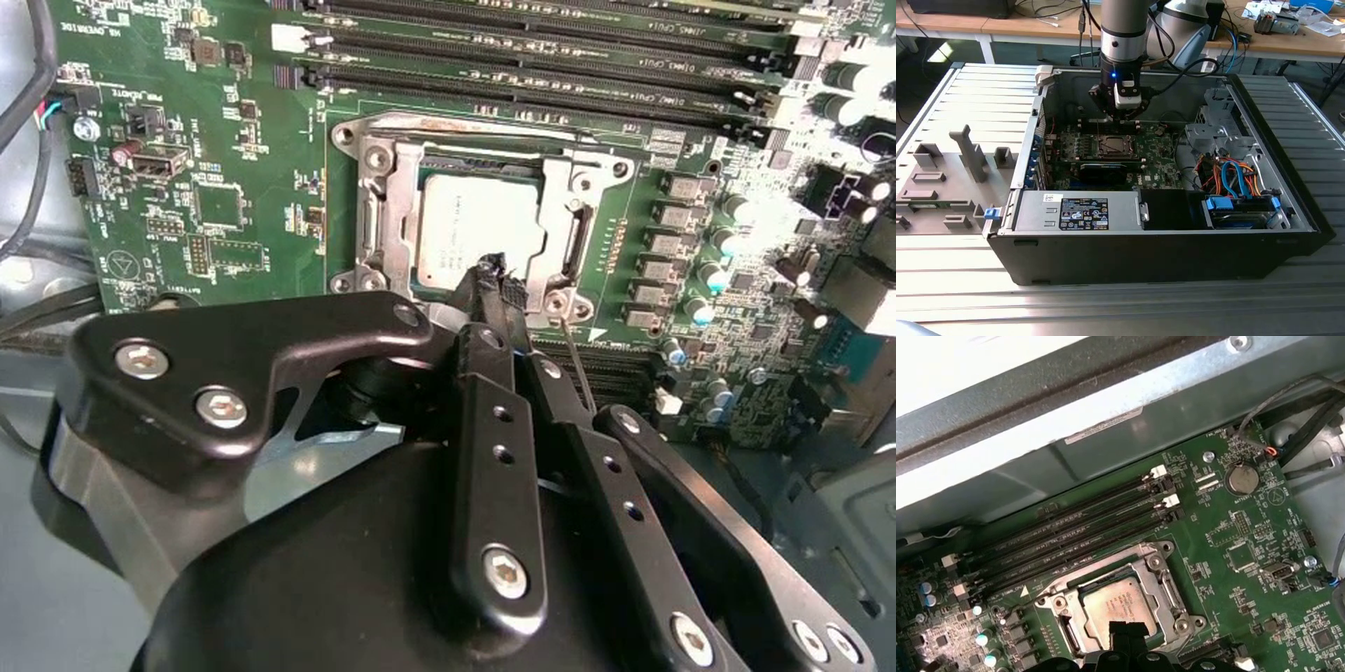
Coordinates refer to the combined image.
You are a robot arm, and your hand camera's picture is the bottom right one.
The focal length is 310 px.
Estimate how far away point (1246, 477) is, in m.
0.210
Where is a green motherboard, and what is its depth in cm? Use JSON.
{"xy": [1245, 547], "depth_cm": 21.4}
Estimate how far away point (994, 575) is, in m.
0.214
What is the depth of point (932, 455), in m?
0.068
